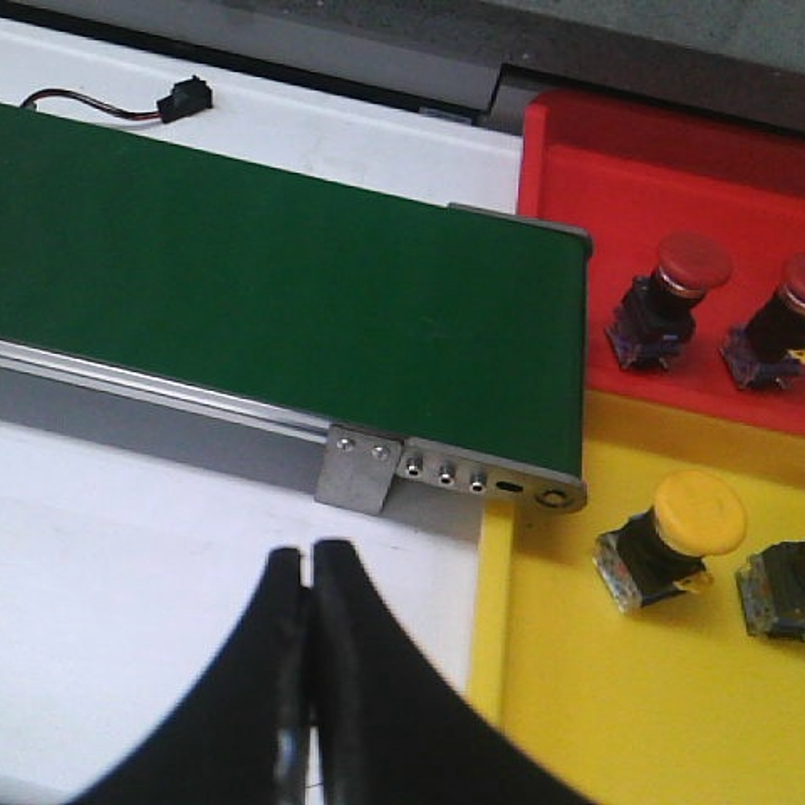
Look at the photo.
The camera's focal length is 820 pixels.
(1) Measured from the camera's view, what's the offset of the yellow tray seen at (x=658, y=703) from the red button seen at (x=696, y=260) in left/right, up/down and forward/back? Use centimetres. Roughly is fine. Use signs: + is left and up and forward.
Solution: [+4, -20, -6]
(2) Is the yellow button seen at (x=700, y=512) outside the sphere of radius 20 centimetres centered on the gripper fingertips? Answer yes or no.
Solution: yes
